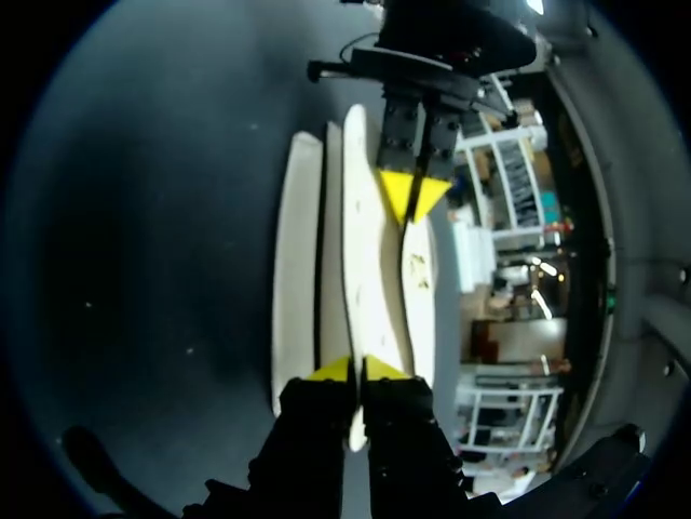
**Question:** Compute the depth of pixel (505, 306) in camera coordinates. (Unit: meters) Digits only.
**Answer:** 4.0

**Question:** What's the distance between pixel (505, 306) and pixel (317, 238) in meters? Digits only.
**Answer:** 5.1

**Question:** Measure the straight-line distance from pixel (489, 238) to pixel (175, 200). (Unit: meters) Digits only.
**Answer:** 1.8

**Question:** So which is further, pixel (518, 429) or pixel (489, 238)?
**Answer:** pixel (518, 429)

